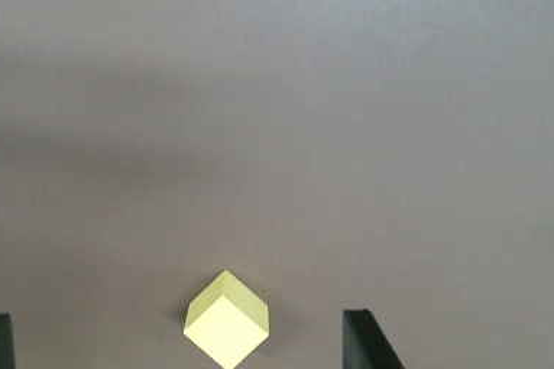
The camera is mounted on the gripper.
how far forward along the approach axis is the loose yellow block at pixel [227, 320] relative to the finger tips roughly 374 mm
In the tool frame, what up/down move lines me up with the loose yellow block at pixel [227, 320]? 188 mm down
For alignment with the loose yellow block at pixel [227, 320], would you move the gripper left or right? right
